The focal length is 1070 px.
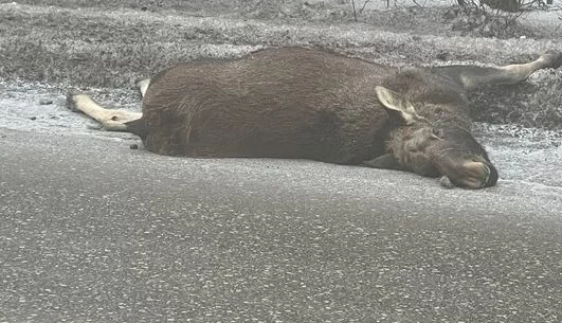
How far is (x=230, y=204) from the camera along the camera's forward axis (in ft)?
17.3

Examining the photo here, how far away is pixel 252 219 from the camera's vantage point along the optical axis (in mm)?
4995

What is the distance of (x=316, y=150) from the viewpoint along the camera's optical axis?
6.76m

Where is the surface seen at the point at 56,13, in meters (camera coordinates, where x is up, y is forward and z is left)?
(1.46, 10.59, 2.21)

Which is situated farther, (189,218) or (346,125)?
(346,125)

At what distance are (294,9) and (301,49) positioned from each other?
4.22 m

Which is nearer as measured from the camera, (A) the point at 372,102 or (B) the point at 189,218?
(B) the point at 189,218

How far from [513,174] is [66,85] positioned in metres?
3.81

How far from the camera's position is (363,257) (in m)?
4.44

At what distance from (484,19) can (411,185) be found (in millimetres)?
5217

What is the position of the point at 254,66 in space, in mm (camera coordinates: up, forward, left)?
(625, 7019, 173)

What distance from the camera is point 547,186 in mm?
5948

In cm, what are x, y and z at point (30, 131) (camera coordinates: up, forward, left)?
(20, 708, 165)

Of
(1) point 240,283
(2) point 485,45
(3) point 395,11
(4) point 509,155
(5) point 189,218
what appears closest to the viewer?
(1) point 240,283

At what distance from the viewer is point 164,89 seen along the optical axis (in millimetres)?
6996

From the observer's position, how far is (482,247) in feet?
15.2

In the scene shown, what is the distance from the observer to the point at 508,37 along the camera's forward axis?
10260 mm

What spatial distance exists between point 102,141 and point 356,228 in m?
2.62

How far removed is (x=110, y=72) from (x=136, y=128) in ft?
5.55

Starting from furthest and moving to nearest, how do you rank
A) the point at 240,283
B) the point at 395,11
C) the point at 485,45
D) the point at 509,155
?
the point at 395,11 > the point at 485,45 > the point at 509,155 > the point at 240,283

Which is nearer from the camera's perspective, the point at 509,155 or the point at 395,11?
the point at 509,155

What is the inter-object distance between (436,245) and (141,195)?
1.58 meters

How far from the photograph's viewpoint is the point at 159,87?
278 inches
